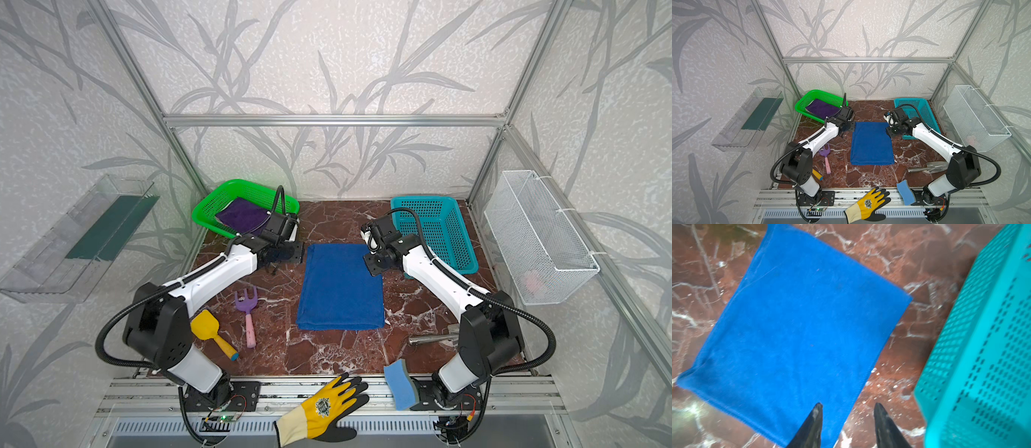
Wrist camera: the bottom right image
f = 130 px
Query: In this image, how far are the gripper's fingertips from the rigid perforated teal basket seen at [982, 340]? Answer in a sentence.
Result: The distance from the fingertips to the rigid perforated teal basket seen at [982, 340] is 14.5cm.
